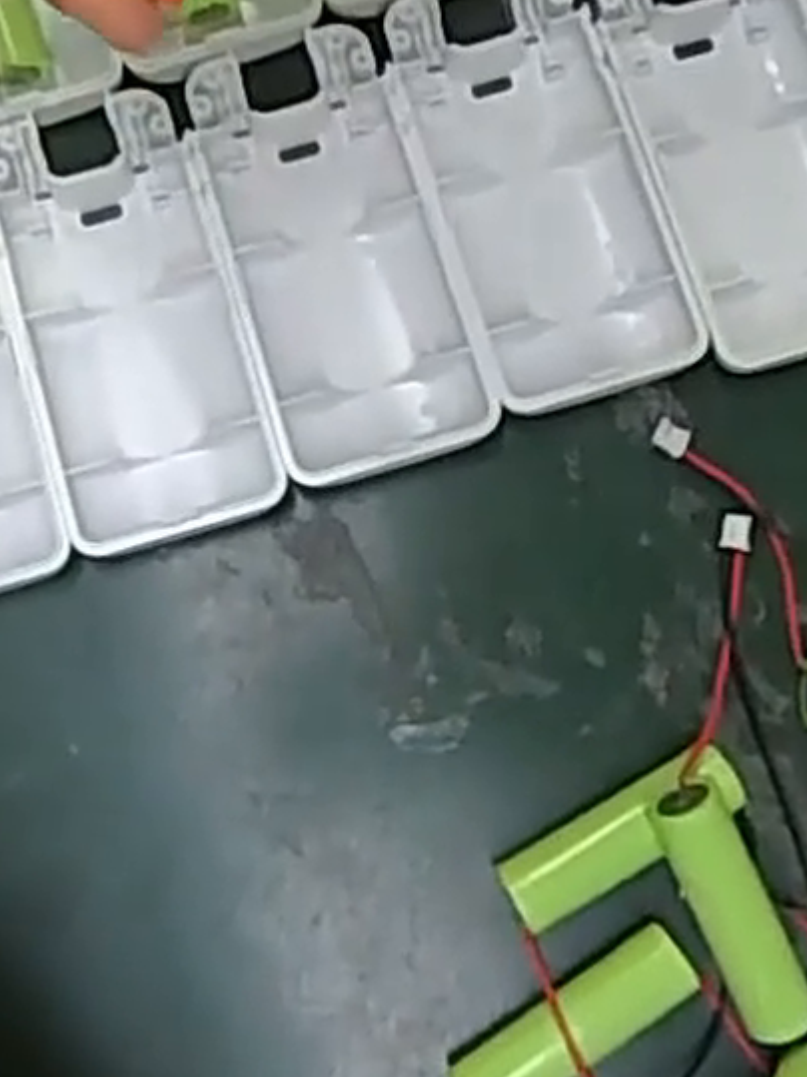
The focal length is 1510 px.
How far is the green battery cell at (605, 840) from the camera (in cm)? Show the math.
Edges: (512, 903), (734, 768)
True size: about 5.0 cm
Size in pixels = sqrt((734 - 512)^2 + (903 - 768)^2) = 260 px
Distance = focal length * true size / size in pixels = 1510 * 5.0 / 260 = 29.0 cm
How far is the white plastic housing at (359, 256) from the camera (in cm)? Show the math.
Edges: (314, 31), (439, 455)
True size: about 9.3 cm
Size in pixels = sqrt((439 - 314)^2 + (455 - 31)^2) = 442 px
Distance = focal length * true size / size in pixels = 1510 * 9.3 / 442 = 31.8 cm
